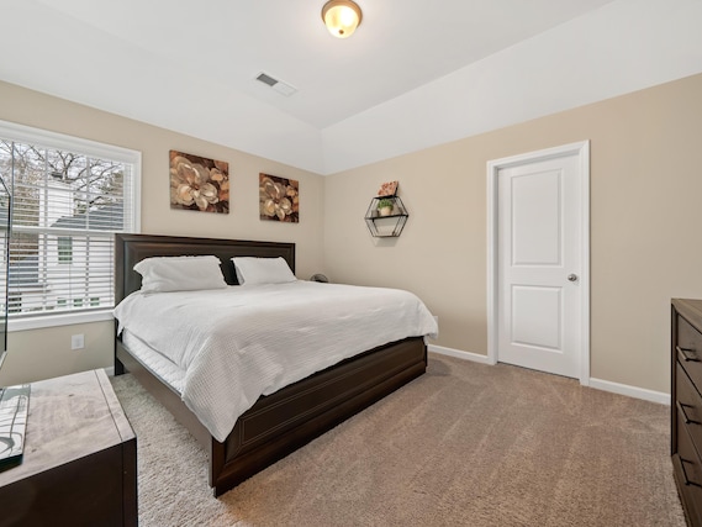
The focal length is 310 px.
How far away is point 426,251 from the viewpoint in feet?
11.7

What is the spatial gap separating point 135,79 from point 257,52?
108cm

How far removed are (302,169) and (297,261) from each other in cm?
130

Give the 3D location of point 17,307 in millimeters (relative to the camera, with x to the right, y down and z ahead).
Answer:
(-2553, 341, 2524)

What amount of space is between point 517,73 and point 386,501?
3144 mm

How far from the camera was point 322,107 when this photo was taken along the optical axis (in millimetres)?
3511

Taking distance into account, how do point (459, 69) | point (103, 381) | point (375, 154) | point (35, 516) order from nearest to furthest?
point (35, 516), point (103, 381), point (459, 69), point (375, 154)

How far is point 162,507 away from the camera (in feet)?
4.44

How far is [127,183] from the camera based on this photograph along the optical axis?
3034 mm

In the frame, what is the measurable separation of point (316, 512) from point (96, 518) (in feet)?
2.57

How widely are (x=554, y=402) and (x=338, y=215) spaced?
10.9ft

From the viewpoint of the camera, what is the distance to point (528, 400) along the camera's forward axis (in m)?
2.27

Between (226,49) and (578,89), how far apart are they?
9.37 ft

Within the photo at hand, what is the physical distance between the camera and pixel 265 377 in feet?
5.09

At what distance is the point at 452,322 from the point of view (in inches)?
132

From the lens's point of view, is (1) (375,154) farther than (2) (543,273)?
Yes

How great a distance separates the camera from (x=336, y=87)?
3072 mm

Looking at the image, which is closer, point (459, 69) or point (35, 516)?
point (35, 516)

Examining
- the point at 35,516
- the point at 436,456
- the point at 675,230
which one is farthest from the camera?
the point at 675,230

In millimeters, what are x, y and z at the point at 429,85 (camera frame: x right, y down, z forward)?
(776, -1724, 2978)

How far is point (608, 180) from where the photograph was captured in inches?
94.5

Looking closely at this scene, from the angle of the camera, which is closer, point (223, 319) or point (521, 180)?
point (223, 319)

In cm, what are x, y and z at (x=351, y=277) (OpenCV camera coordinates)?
(2, 19, 438)
